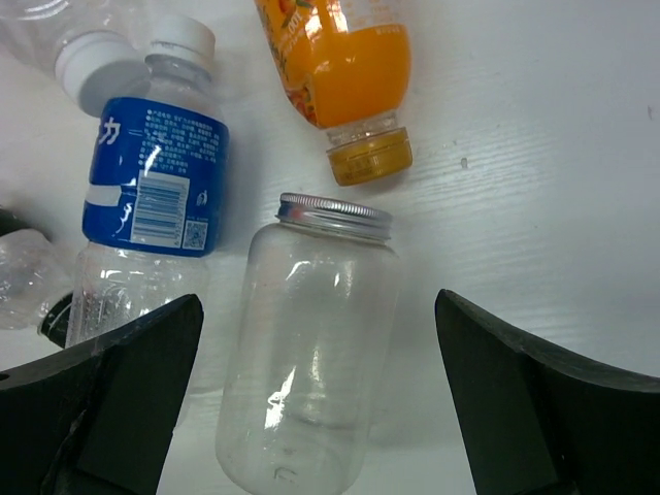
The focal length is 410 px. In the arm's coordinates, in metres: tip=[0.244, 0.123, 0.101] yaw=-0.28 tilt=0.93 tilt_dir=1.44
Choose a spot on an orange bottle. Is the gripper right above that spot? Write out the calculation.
Orange bottle: at (345, 73)
Going straight down, the gripper lands at: (335, 296)
Gap right in the picture ~ 0.009 m
Gap up in the picture ~ 0.093 m
Picture right, in the arm's axes = (cos(yaw), sin(yaw)) = (cos(-0.28), sin(-0.28)) = (0.961, -0.276)
Picture up, in the arm's axes = (-sin(yaw), cos(yaw)) = (0.276, 0.961)
Move = gap right * picture right + gap up * picture up = 0.009 * (0.961, -0.276) + 0.093 * (0.276, 0.961) = (0.034, 0.087) m
Target = tip + move = (0.244, 0.123) + (0.034, 0.087) = (0.278, 0.210) m
Distance to move = sqrt(0.034**2 + 0.087**2) = 0.093 m
Lined up (within 0.02 m)? 0.093 >= 0.02, so no
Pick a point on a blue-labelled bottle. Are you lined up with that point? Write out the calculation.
Blue-labelled bottle: at (155, 175)
Going straight down, the gripper lands at: (335, 296)
Gap right in the picture ~ -0.077 m
Gap up in the picture ~ 0.055 m
Picture right, in the arm's axes = (cos(yaw), sin(yaw)) = (cos(-0.28), sin(-0.28)) = (0.961, -0.276)
Picture up, in the arm's axes = (-sin(yaw), cos(yaw)) = (0.276, 0.961)
Move = gap right * picture right + gap up * picture up = -0.077 * (0.961, -0.276) + 0.055 * (0.276, 0.961) = (-0.059, 0.074) m
Target = tip + move = (0.244, 0.123) + (-0.059, 0.074) = (0.185, 0.197) m
Distance to move = sqrt((-0.059)**2 + 0.074**2) = 0.095 m
Lined up (within 0.02 m)? 0.095 >= 0.02, so no
